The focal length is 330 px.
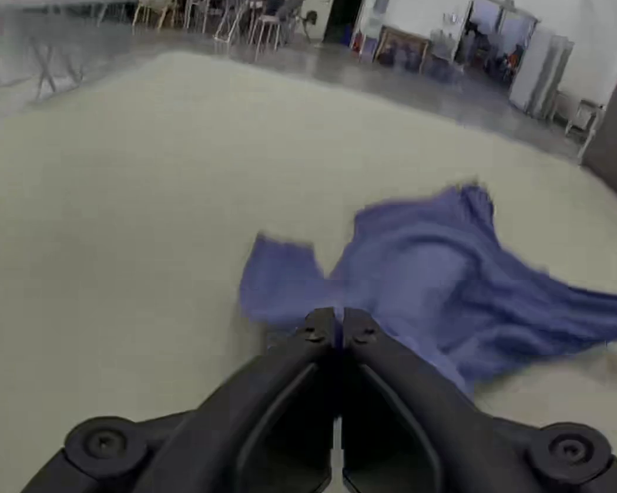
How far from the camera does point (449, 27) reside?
5.433 metres

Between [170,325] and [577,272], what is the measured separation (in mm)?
702

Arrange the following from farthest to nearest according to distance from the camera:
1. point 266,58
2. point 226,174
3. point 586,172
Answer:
point 266,58 > point 586,172 > point 226,174

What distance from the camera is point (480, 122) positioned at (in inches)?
146.23

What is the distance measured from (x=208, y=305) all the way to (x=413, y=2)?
731.9 cm

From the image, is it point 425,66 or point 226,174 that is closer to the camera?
point 226,174

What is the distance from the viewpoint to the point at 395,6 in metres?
5.377

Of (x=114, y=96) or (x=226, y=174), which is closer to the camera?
(x=226, y=174)

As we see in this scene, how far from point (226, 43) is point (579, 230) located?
15.700ft

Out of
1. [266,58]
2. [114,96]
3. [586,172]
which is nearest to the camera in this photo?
[114,96]

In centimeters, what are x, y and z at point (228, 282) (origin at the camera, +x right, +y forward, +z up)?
(-9.2, 38.4, -4.3)

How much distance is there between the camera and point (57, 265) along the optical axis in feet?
1.072

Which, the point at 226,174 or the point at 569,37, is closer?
the point at 226,174

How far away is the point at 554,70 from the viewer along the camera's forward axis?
4634 mm

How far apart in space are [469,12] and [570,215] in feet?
23.982

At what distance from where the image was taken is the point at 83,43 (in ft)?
9.400

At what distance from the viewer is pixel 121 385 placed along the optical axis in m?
0.260

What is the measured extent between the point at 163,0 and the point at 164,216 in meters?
5.179

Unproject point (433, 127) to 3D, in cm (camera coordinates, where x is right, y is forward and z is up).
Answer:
(44.7, 107.1, 41.5)

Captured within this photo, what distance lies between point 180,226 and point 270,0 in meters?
5.223

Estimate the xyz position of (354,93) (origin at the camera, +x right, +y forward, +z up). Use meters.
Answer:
(0.170, 1.169, 0.581)

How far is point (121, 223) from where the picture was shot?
16.00 inches

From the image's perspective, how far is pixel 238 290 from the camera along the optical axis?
0.378 metres
